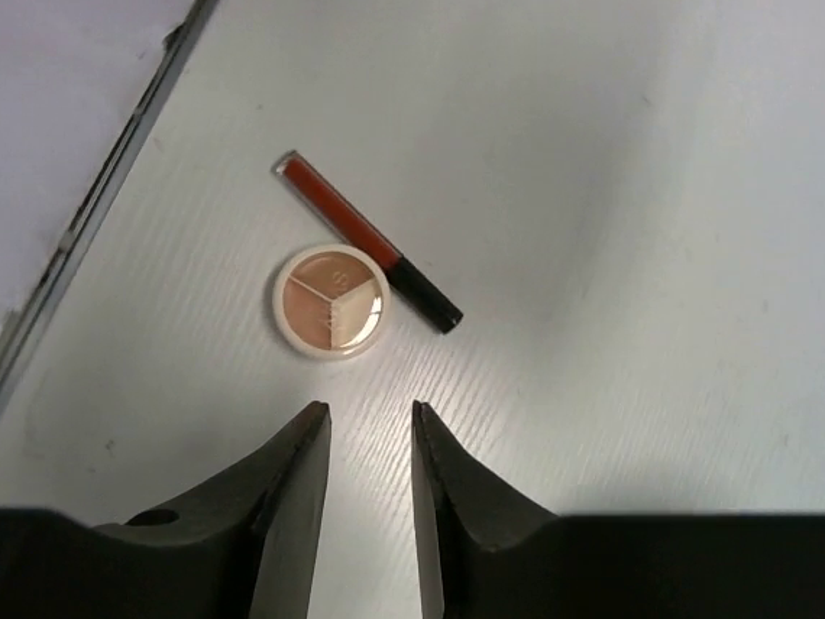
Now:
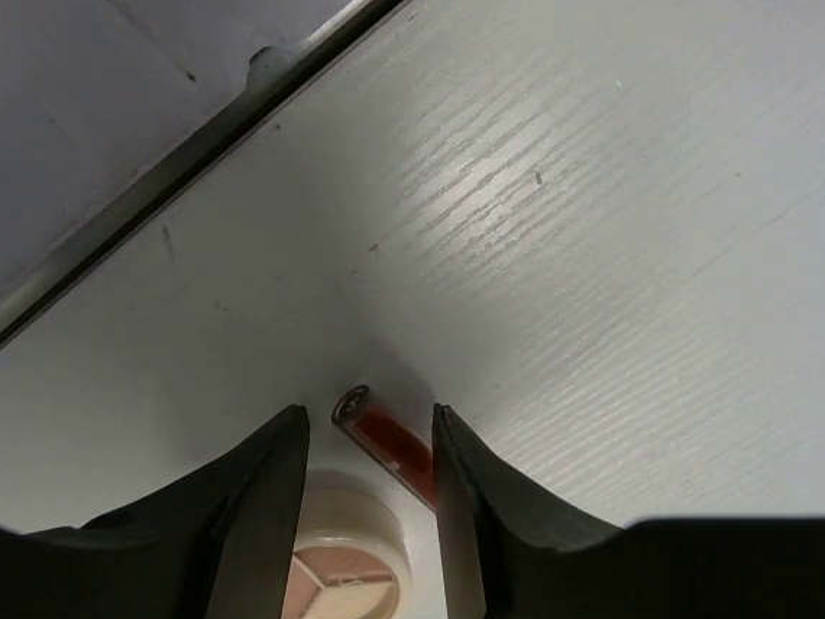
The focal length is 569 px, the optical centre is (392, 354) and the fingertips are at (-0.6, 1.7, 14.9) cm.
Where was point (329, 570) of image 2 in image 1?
[329, 285]
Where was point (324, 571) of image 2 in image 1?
[326, 287]
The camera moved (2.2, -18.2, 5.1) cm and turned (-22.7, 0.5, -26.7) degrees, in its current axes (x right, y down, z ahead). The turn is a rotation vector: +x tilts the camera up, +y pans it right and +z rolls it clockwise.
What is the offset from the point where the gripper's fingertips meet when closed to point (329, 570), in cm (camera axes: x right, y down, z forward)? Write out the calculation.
Same point in image 1: (329, 285)
Lens distortion: small
Corrected for the turn = (329, 285) rotated by (22.7, -0.5, 26.7) degrees = (415, 12)
Parallax in y = 12 - 570 = -558 px
Pixels from centre = 12 - 354 = -342 px
Depth = (focal length * move down - pixels from centre * move ahead) / parallax = (569 * (-18.2) - (-342) * 5.1) / (-558) = (-10355.8 - (-1744.2)) / (-558) = -8611.6 / (-558) = 15.4 cm
Right of the camera = (x - centre x) * depth / focal length = (329 - 392) * 15.4 / 569 = -1.7 cm
Down from the camera = (y - centre y) * depth / focal length = (570 - 354) * 15.4 / 569 = 5.8 cm
Offset = (right, down, depth) - fingertips = (-1.7, 5.8, 15.4) - (-0.6, 1.7, 14.9) = (-1.1, 4.1, 0.5) cm
Between the fingers? no
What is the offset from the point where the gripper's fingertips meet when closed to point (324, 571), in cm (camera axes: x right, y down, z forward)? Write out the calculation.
Same point in image 1: (326, 287)
Lens distortion: small
Corrected for the turn = (326, 287) rotated by (22.7, -0.5, 26.7) degrees = (411, 13)
Parallax in y = 13 - 571 = -558 px
Pixels from centre = 13 - 354 = -341 px
Depth = (focal length * move down - pixels from centre * move ahead) / parallax = (569 * (-18.2) - (-341) * 5.1) / (-558) = (-10355.8 - (-1739.1)) / (-558) = -8616.7 / (-558) = 15.4 cm
Right of the camera = (x - centre x) * depth / focal length = (324 - 392) * 15.4 / 569 = -1.8 cm
Down from the camera = (y - centre y) * depth / focal length = (571 - 354) * 15.4 / 569 = 5.9 cm
Offset = (right, down, depth) - fingertips = (-1.8, 5.9, 15.4) - (-0.6, 1.7, 14.9) = (-1.2, 4.2, 0.5) cm
Between the fingers? no
